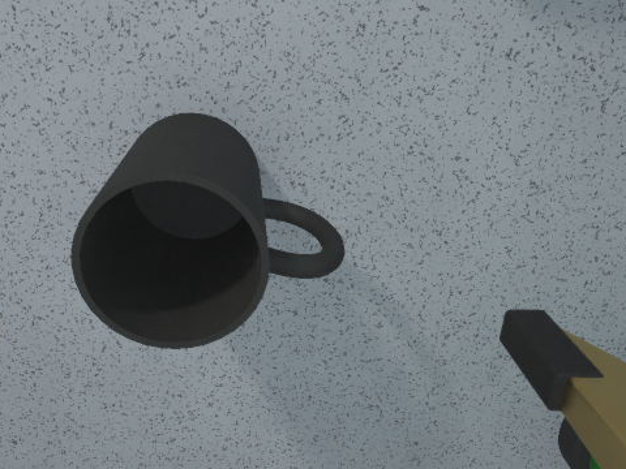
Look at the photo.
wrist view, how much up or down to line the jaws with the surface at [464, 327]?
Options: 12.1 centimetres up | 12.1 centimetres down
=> 12.1 centimetres down
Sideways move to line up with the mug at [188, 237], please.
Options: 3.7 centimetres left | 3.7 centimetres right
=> 3.7 centimetres left
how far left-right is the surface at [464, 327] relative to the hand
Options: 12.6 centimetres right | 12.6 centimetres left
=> 12.6 centimetres right
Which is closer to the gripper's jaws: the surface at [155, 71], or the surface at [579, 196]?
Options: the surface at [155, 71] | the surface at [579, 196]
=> the surface at [155, 71]
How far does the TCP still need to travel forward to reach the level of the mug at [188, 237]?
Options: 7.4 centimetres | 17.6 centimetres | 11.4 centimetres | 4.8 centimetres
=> 17.6 centimetres
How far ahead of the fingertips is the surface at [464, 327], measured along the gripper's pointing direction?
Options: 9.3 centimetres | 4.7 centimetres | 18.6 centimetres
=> 18.6 centimetres
